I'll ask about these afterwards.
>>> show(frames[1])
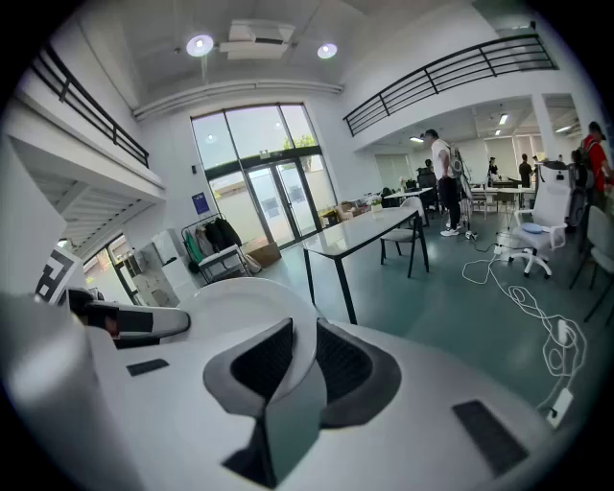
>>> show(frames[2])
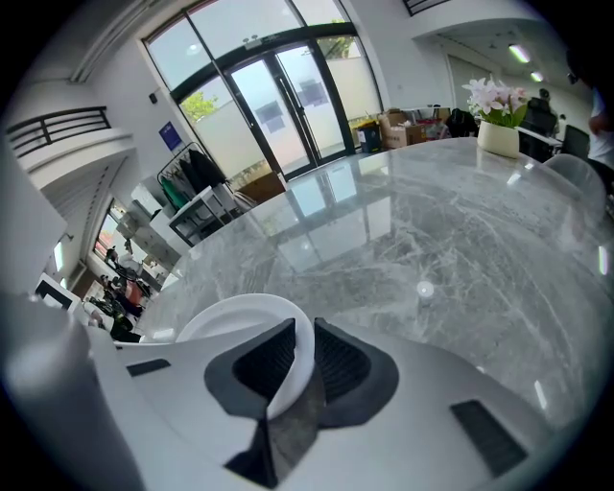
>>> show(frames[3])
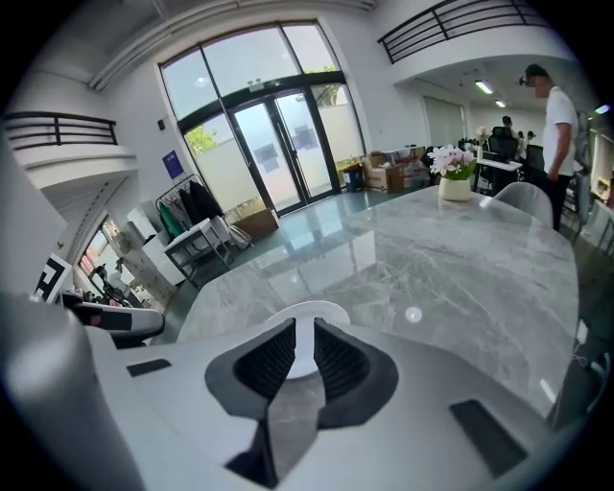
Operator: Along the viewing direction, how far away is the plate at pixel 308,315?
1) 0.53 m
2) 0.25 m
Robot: 2)
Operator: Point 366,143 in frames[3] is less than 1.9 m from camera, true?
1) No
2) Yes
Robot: 1)
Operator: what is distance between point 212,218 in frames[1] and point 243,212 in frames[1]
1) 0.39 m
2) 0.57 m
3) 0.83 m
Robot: 3)
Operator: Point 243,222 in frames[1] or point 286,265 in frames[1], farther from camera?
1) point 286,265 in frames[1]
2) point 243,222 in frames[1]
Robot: 2)
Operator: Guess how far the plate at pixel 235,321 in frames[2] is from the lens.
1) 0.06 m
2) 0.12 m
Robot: 2)
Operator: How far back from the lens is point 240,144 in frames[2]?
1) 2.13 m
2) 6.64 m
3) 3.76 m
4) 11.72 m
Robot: 1)
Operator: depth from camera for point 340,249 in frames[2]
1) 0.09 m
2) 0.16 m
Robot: 2)
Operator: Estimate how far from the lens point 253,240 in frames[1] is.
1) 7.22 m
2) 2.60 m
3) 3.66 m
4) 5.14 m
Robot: 3)
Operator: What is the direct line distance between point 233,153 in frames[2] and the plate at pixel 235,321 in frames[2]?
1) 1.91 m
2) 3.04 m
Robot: 2)
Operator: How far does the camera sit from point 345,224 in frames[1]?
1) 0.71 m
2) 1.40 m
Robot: 2)
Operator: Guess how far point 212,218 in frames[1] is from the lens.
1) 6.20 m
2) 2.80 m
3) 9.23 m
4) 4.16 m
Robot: 2)
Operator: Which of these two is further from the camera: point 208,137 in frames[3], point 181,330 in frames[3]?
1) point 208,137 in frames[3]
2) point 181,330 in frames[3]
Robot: 1)
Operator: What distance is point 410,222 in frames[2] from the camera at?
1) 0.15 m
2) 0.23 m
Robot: 1)
